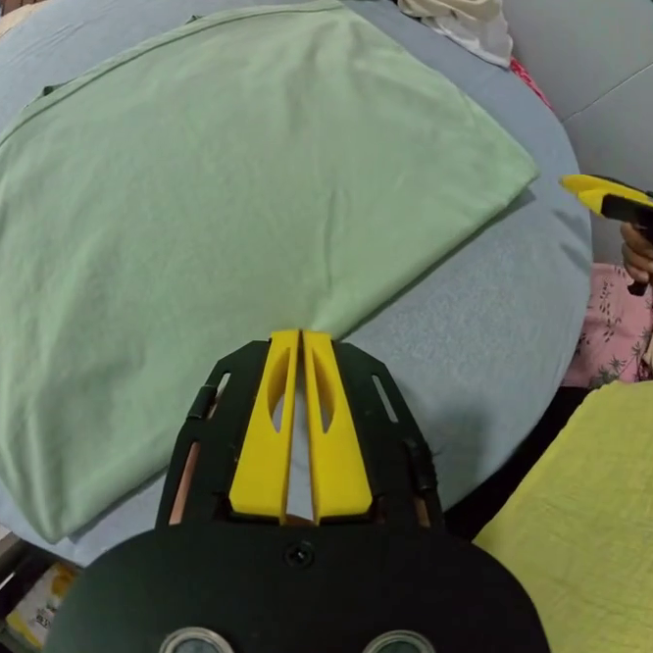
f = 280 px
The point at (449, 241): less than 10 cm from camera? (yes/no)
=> No
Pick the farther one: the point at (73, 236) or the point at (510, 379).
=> point at (510, 379)
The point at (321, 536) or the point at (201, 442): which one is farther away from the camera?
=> point at (201, 442)
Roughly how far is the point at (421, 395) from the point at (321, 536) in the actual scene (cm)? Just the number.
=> 19.0
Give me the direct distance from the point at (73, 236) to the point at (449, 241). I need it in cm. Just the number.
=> 31.6
